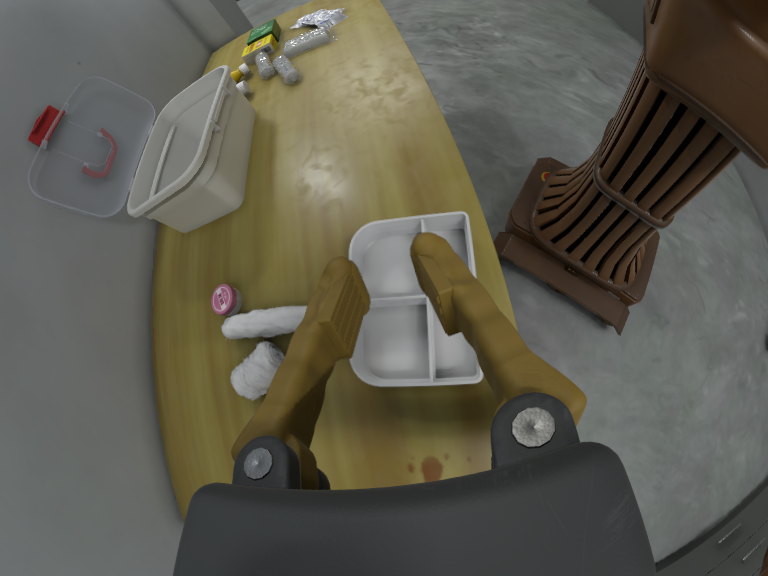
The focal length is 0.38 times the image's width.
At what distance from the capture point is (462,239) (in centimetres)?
28.7

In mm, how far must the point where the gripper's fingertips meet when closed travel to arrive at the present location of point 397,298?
124

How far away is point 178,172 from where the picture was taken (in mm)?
404

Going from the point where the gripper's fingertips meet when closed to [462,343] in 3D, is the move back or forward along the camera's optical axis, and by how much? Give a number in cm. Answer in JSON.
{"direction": "forward", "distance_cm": 13.0}

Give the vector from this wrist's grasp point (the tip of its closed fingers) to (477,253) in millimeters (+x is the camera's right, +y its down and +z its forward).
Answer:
(91, -27, 147)

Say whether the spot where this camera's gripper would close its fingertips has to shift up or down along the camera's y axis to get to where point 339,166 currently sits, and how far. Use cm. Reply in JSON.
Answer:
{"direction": "up", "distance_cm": 14.7}

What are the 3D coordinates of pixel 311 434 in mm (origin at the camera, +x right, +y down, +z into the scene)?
(-23, 46, 84)

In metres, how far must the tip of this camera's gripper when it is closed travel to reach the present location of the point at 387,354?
0.162

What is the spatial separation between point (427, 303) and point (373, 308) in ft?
0.214

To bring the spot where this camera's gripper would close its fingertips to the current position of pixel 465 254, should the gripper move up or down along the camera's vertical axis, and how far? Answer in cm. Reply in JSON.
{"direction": "up", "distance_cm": 2.6}

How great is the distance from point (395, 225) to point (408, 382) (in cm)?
14.7

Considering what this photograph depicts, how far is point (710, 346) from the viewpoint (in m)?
0.678

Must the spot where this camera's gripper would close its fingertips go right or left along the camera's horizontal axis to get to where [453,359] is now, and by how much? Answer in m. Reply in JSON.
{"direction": "right", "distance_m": 0.062}

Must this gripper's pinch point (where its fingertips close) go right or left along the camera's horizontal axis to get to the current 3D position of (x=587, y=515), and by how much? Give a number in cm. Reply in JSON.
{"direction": "right", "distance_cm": 2.5}

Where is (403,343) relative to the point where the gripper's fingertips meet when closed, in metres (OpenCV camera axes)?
(0.016, 0.060, 0.144)

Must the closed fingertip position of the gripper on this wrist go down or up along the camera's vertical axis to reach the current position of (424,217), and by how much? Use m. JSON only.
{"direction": "up", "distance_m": 0.058}

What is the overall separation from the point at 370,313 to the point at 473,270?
0.362 ft

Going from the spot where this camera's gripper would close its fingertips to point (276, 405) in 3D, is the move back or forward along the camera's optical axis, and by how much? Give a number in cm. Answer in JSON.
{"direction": "back", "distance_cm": 5.8}

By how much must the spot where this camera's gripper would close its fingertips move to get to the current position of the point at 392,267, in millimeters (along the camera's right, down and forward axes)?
(6, -14, 163)

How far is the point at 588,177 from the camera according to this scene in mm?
558
